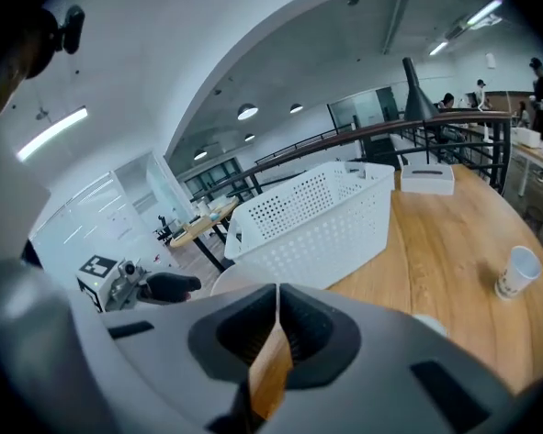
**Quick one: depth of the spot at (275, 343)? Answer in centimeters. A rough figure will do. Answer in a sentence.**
I'd say 24 centimetres.

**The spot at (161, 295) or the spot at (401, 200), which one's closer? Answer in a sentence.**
The spot at (161, 295) is closer.

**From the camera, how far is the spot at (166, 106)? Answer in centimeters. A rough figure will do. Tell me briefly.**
Somewhere near 160 centimetres.

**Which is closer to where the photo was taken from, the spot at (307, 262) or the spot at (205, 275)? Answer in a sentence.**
The spot at (307, 262) is closer.

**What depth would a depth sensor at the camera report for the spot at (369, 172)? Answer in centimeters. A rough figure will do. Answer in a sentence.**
I'd estimate 27 centimetres.

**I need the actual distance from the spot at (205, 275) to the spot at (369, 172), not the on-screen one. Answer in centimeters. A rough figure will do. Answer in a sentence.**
I get 232 centimetres.

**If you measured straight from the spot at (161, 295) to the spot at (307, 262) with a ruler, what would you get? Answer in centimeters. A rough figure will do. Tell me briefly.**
About 27 centimetres apart.

